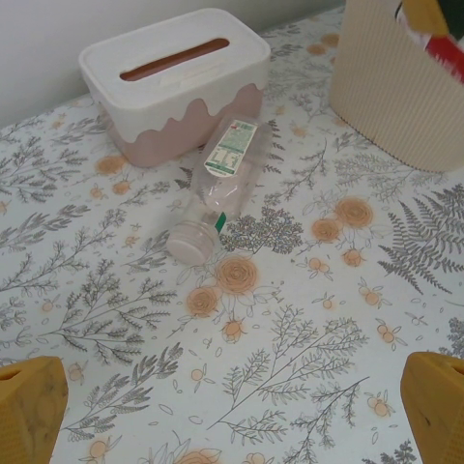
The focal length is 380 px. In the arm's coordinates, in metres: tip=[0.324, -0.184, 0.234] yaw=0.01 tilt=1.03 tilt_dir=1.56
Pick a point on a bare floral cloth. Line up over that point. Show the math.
Bare floral cloth: at (263, 355)
Where the gripper would land: (228, 447)
Error right in the image ≈ 0.031 m
Error up in the image ≈ 0.070 m
Image right, in the arm's axes = (cos(yaw), sin(yaw)) = (cos(0.01), sin(0.01)) = (1.000, 0.010)
Image up, in the arm's axes = (-sin(yaw), cos(yaw)) = (-0.010, 1.000)
Move = error right · image right + error up · image up = 0.031 · (1.000, 0.010) + 0.070 · (-0.010, 1.000) = (0.030, 0.070) m
Target = tip + move = (0.324, -0.184) + (0.030, 0.070) = (0.354, -0.114) m
Length of the move = √(0.030² + 0.070²) = 0.076 m
Lined up before moving (within 0.02 m)? 0.076 ≥ 0.02, so no
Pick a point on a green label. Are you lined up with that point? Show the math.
Green label: at (222, 163)
Where the gripper would land: (228, 447)
Error right in the image ≈ -0.003 m
Error up in the image ≈ 0.232 m
Image right, in the arm's axes = (cos(yaw), sin(yaw)) = (cos(0.01), sin(0.01)) = (1.000, 0.010)
Image up, in the arm's axes = (-sin(yaw), cos(yaw)) = (-0.010, 1.000)
Move = error right · image right + error up · image up = -0.003 · (1.000, 0.010) + 0.232 · (-0.010, 1.000) = (-0.005, 0.232) m
Target = tip + move = (0.324, -0.184) + (-0.005, 0.232) = (0.319, 0.048) m
Length of the move = √((-0.005)² + 0.232²) = 0.232 m
Lined up (within 0.02 m)? 0.232 ≥ 0.02, so no
